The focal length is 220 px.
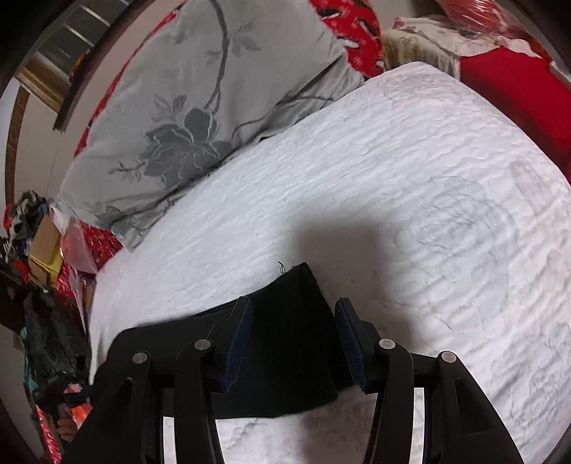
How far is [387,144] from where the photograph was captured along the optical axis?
18.3 cm

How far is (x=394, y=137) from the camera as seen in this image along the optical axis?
0.593 ft

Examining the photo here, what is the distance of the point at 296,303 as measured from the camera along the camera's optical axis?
161 millimetres

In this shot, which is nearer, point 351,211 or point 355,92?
point 351,211

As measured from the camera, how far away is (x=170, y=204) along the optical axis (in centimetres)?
39.8

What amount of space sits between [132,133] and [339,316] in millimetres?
352

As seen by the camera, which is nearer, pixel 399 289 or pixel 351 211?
pixel 399 289

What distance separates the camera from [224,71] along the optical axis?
19.4cm

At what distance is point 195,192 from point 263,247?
21.6 cm

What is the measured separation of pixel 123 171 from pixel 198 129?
16.0 cm

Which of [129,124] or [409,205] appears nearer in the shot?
[409,205]

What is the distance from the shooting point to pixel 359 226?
167 millimetres

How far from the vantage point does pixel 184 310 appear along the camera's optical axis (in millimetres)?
233

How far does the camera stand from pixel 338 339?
0.138m

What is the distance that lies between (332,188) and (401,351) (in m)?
0.158

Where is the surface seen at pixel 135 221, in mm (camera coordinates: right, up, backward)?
(-360, 52, -409)

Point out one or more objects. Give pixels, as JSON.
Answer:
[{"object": "clutter", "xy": [39, 286]}]

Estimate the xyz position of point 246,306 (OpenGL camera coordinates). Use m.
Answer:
(-0.024, -0.033, -0.111)
